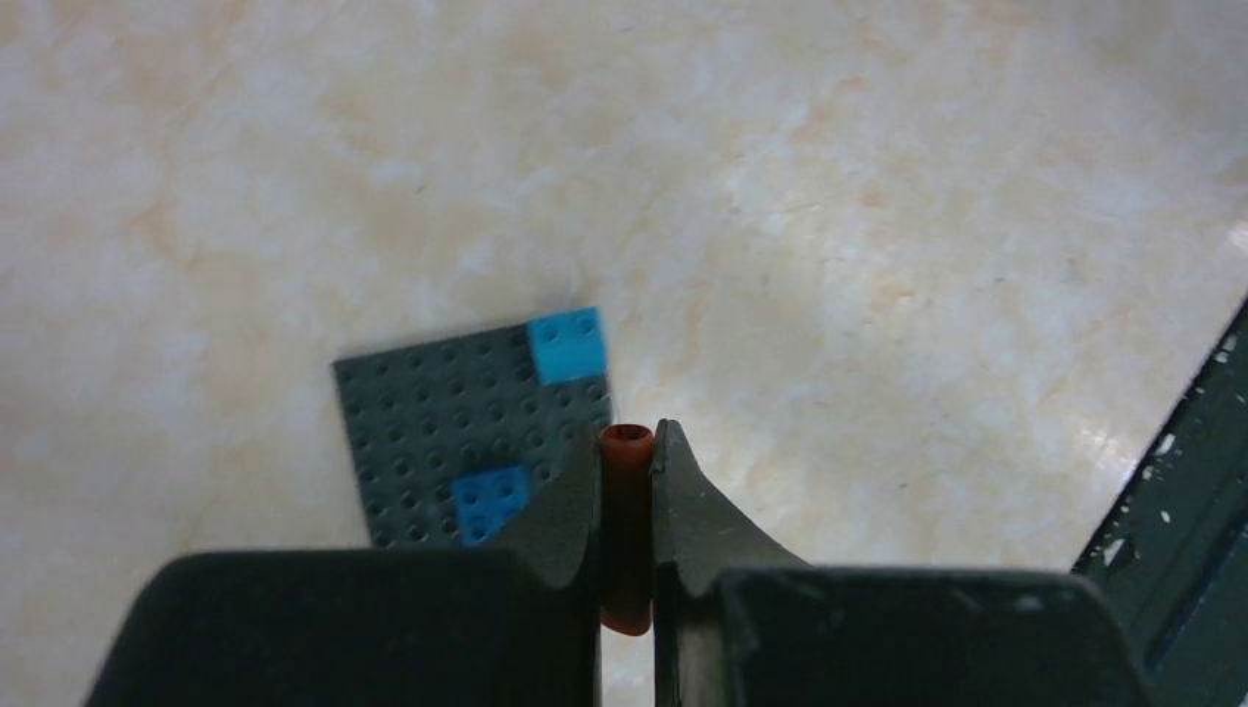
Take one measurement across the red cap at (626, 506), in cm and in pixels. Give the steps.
Actual size ≈ 4.2 cm
Opposite edges: (626, 424), (626, 634)
Size in pixels = 634 − 424 = 210 px
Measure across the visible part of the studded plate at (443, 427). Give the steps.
Actual size ≈ 12.4 cm
Opposite edges: (354, 460), (611, 410)
Size in pixels = √((611 − 354)² + (460 − 410)²) = 262 px
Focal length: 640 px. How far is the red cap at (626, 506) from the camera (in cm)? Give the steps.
Distance = focal length × actual size ÷ size in pixels = 640 × 4.2 ÷ 210 = 12.8 cm
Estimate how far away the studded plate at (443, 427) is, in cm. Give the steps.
Distance = focal length × actual size ÷ size in pixels = 640 × 12.4 ÷ 262 = 30.3 cm
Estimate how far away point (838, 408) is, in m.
0.332
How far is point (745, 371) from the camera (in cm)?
32.7
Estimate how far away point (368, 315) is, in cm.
30.9
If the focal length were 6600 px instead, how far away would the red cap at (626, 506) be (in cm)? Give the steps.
Distance = focal length × actual size ÷ size in pixels = 6600 × 4.2 ÷ 210 = 132.0 cm
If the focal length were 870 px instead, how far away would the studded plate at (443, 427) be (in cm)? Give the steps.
Distance = focal length × actual size ÷ size in pixels = 870 × 12.4 ÷ 262 = 41.2 cm
